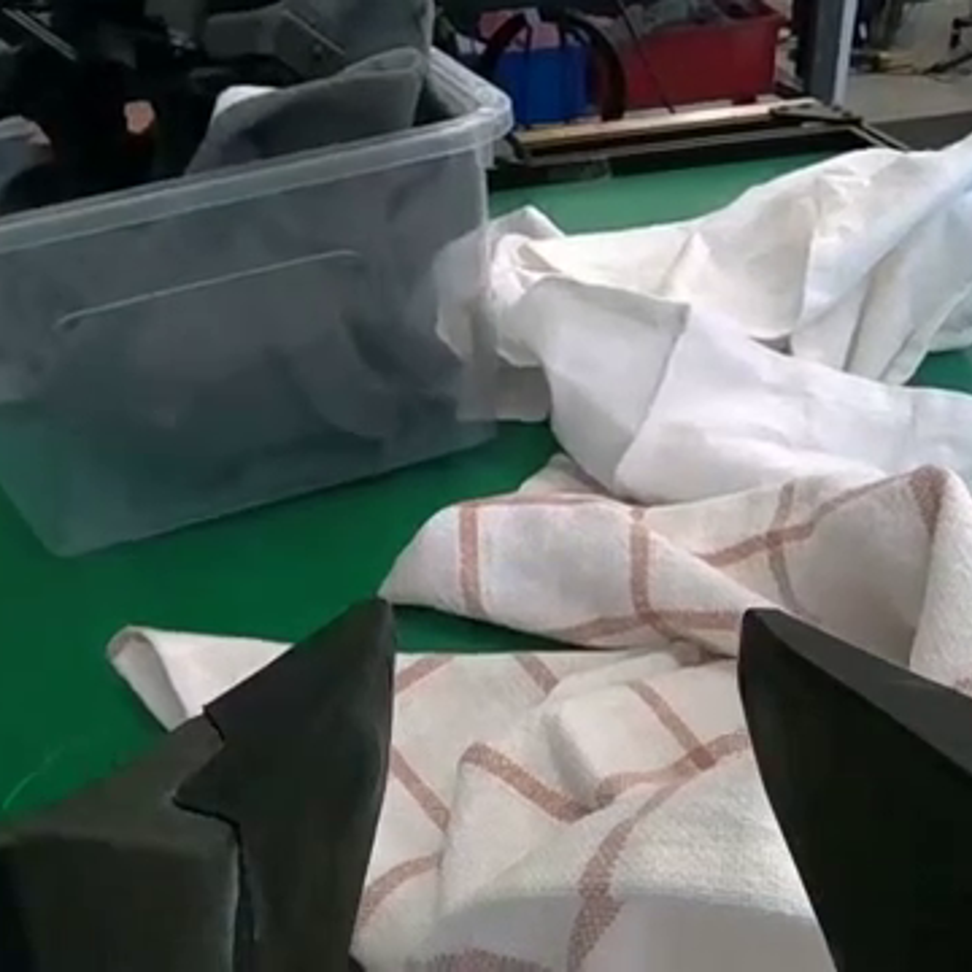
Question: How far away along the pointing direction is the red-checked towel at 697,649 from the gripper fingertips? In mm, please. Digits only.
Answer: 152

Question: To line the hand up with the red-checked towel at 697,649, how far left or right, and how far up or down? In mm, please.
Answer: right 61, down 92

